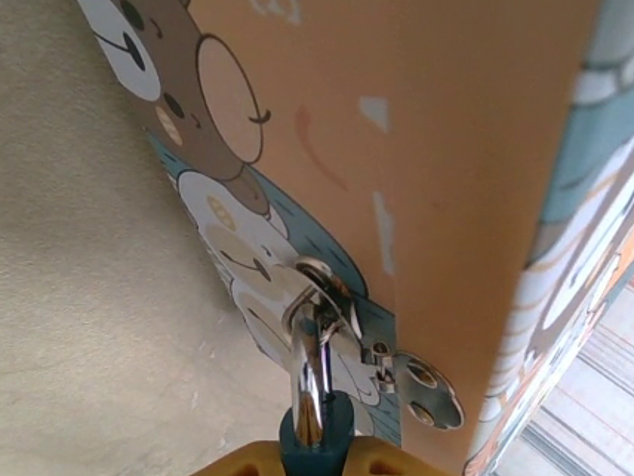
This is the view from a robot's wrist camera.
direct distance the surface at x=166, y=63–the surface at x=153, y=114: 0.7 inches
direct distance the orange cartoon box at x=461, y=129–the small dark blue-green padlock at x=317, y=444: 2.0 inches
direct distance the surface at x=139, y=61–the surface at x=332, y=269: 1.8 inches
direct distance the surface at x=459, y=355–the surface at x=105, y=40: 2.8 inches
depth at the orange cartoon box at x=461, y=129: 2.2 inches
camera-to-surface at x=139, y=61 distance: 3.6 inches
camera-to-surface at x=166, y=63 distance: 3.4 inches
